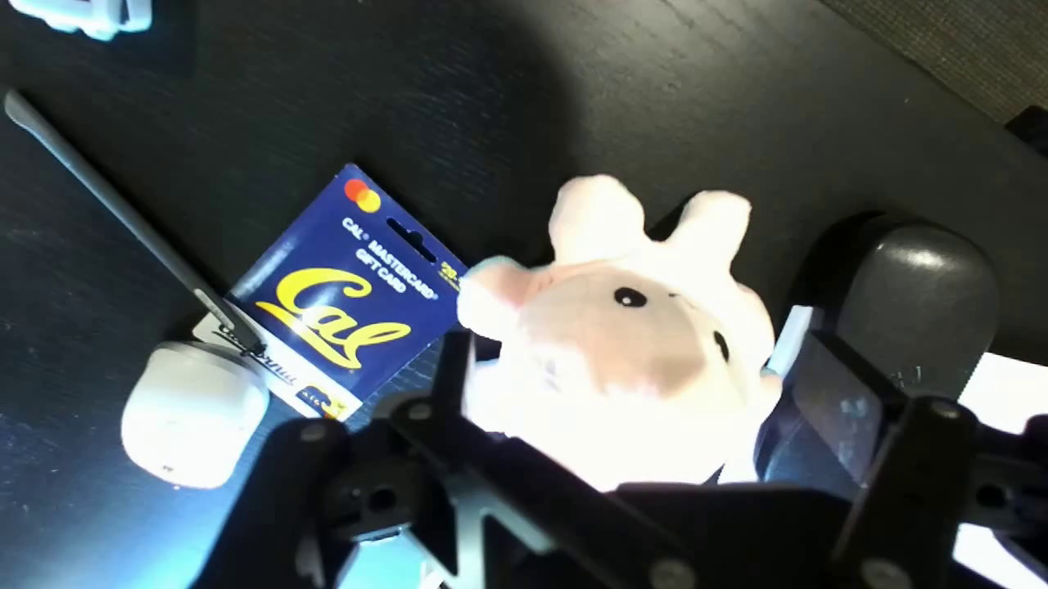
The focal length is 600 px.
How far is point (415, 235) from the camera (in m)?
0.296
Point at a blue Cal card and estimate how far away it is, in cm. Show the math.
Location: (344, 297)
Edges: (275, 242), (406, 363)
Apparent size = sqrt((406 - 275)**2 + (363 - 242)**2) = 178 px
True size ~ 9.1 cm
Depth = focal length * true size / apparent size = 600 * 9.1 / 178 = 30.7 cm
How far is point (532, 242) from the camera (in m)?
0.304
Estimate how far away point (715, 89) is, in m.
0.276
